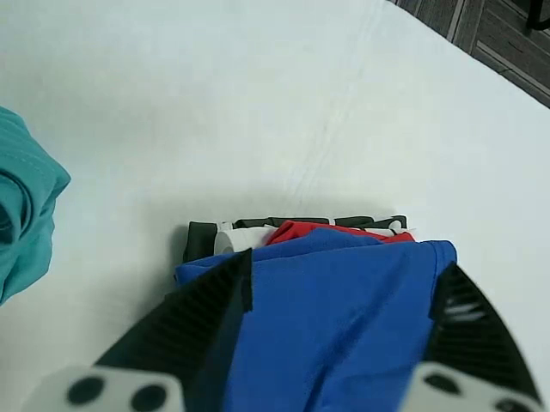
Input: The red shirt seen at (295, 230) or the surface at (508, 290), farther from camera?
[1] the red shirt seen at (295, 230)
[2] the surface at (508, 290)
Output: 2
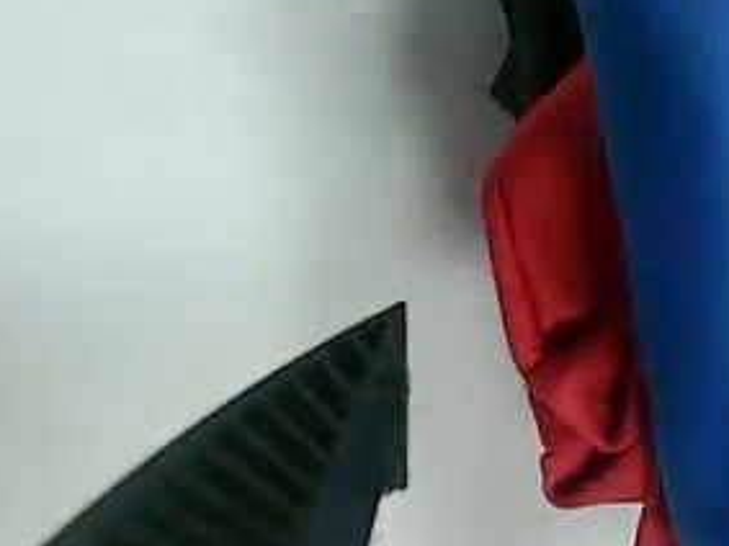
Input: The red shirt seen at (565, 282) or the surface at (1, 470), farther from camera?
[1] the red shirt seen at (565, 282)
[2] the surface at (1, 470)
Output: 2
